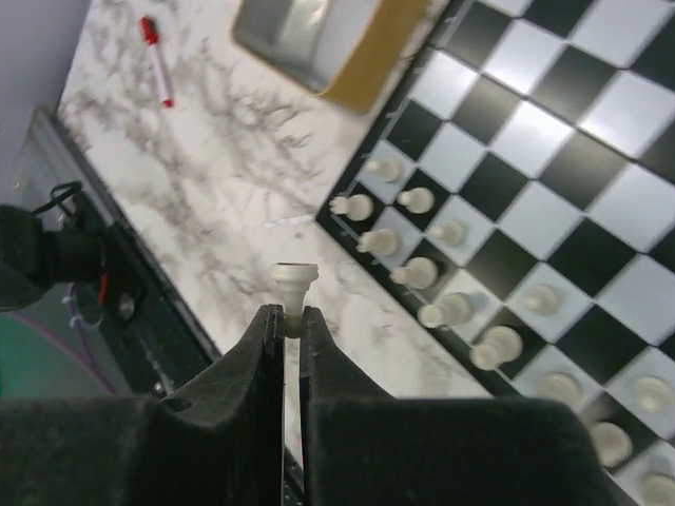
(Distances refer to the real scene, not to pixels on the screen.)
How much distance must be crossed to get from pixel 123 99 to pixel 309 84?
0.935ft

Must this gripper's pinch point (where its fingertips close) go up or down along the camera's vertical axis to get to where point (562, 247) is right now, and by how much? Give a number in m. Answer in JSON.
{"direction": "up", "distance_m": 0.023}

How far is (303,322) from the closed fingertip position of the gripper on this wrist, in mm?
21

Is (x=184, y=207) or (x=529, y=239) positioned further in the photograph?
(x=184, y=207)

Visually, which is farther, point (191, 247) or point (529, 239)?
point (191, 247)

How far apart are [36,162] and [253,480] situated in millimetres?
767

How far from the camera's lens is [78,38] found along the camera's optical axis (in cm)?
63.0

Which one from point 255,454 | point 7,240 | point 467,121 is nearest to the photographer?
point 255,454

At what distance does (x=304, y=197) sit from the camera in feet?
1.209

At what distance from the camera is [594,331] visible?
0.786 feet

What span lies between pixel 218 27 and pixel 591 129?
338 millimetres

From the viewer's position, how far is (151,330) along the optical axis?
1.621ft

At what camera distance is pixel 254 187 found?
1.313ft

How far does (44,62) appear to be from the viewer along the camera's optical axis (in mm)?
622

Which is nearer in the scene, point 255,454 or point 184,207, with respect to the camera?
point 255,454

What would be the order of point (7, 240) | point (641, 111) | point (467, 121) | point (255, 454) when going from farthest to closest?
point (7, 240), point (467, 121), point (641, 111), point (255, 454)

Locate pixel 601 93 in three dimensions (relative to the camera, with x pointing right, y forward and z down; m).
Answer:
(0.132, 0.235, -0.080)

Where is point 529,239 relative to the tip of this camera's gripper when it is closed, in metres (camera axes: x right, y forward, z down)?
(0.119, 0.108, -0.027)

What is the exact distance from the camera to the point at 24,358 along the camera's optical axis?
2.309 ft

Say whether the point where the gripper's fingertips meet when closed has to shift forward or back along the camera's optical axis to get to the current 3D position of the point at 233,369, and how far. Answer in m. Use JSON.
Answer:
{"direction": "back", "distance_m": 0.058}

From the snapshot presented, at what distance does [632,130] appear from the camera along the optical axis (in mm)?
229

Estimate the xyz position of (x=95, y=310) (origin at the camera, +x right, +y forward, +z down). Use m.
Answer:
(-0.309, 0.564, 0.073)

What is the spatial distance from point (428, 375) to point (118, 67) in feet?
1.612

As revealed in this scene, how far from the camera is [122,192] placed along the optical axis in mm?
527

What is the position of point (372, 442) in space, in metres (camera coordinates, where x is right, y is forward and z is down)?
(0.002, 0.032, 0.013)

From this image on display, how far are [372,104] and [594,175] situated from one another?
154mm

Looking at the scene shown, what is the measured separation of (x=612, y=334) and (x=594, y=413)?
4.2 cm
